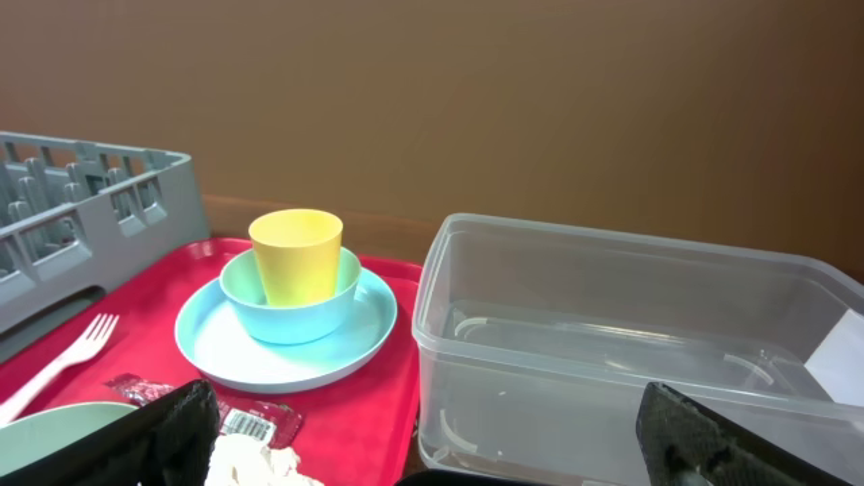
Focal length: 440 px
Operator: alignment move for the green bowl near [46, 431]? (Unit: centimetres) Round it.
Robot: 21 cm left and 12 cm down
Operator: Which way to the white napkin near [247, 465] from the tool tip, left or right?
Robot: Left
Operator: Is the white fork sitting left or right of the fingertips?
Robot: Left
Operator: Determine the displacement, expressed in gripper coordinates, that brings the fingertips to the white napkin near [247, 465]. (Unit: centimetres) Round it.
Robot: 10 cm left, 13 cm down and 9 cm forward
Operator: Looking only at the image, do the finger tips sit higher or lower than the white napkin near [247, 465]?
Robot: Higher
